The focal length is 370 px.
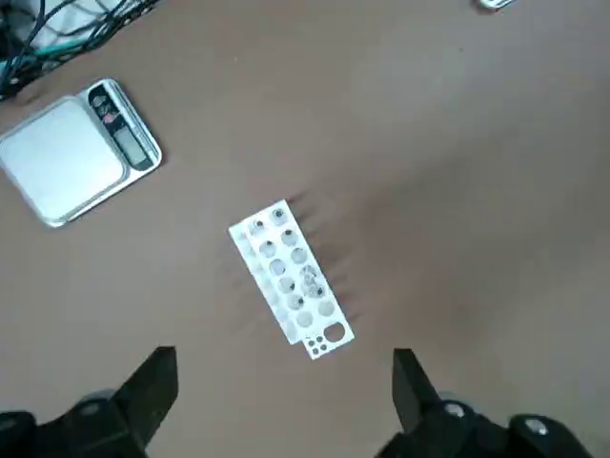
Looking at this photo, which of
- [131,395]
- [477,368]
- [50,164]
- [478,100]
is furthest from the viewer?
[477,368]

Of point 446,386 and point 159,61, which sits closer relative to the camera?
point 159,61

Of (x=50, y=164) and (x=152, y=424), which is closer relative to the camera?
(x=152, y=424)

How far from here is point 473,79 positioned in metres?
0.61

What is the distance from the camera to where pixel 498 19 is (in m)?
0.60

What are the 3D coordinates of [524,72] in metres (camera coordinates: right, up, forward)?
(0.365, 0.272, 0.615)

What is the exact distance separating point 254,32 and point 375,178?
29.9cm

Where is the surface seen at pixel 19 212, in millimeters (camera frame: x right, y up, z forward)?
(-445, 34, 568)

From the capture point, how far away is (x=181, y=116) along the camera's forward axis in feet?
1.89

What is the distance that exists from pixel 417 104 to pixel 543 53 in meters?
0.23

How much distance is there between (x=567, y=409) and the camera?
2.206 ft

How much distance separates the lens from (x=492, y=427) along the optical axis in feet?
0.32

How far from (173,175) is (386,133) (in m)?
0.35

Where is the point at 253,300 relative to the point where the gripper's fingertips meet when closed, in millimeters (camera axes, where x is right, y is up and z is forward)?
(-80, -58, 453)

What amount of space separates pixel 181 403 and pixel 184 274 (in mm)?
218

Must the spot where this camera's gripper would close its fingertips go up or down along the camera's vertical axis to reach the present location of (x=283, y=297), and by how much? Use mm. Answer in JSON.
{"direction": "down", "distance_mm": 37}

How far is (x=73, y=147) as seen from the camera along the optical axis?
1.774 feet

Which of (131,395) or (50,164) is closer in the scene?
(131,395)

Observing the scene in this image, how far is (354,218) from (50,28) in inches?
21.40

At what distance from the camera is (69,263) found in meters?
0.58

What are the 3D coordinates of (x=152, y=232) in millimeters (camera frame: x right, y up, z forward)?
(-246, 3, 587)

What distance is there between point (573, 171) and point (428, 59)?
0.32 metres

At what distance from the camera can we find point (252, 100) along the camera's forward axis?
1.914ft

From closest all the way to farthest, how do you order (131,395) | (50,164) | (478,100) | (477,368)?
(131,395)
(50,164)
(478,100)
(477,368)

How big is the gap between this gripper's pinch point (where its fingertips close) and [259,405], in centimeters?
53.1

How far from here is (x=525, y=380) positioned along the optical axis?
2.169 feet

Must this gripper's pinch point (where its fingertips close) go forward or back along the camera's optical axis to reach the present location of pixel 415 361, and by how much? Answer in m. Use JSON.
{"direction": "back", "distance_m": 0.031}
